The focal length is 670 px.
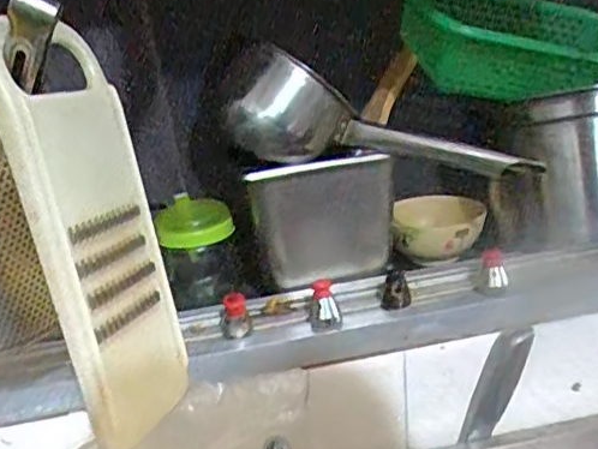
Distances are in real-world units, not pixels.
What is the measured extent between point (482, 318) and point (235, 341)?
221 millimetres

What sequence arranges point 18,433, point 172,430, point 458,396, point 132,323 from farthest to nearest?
point 458,396 → point 18,433 → point 172,430 → point 132,323

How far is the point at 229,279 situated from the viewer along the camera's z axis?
675mm

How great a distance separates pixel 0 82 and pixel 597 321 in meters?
0.53

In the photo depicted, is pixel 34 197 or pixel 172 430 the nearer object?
pixel 34 197

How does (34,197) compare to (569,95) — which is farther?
(569,95)

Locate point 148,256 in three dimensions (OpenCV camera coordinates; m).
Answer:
(-0.101, 0.021, 0.447)

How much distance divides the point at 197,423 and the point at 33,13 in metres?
0.29

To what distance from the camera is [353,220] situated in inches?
25.53

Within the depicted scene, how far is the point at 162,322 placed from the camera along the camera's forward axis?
0.45 meters

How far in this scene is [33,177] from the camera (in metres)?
0.36

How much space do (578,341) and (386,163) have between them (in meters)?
0.24

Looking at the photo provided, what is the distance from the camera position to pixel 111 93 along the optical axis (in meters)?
0.43

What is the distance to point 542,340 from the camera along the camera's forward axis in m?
0.60

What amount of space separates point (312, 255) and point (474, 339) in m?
0.17

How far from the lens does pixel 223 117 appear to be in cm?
59.4

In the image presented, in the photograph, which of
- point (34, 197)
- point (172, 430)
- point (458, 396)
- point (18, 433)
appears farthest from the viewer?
point (458, 396)

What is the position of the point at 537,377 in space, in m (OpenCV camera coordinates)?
(0.220, 0.141, 0.623)

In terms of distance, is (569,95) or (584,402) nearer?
(569,95)

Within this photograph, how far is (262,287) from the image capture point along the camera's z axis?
0.67 m

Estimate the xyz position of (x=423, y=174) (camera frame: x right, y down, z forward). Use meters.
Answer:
(0.119, -0.048, 0.648)

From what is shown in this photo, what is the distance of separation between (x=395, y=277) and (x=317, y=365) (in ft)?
0.34

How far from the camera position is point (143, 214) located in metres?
0.44
